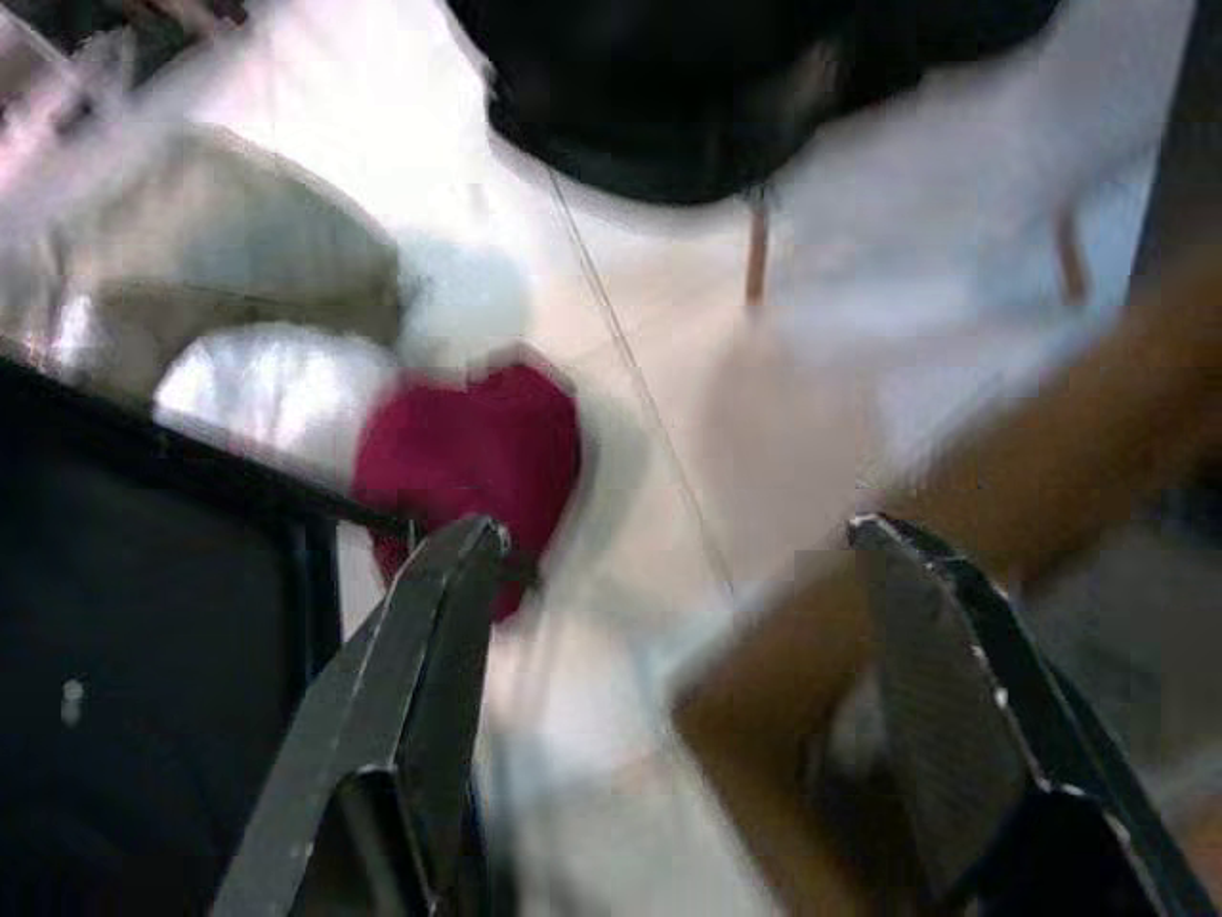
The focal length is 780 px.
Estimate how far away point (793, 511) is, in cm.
85.2
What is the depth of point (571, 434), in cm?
97.7
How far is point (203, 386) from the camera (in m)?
0.91
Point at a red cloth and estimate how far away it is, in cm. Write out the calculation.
Location: (489, 447)
Edges: (371, 418), (577, 474)
Span in pixels = sqrt((577 - 371)^2 + (474 - 418)^2) = 213 px
Real span ≈ 25.4 cm
Depth = focal length * real span / span in pixels = 780 * 25.4 / 213 = 93.0 cm
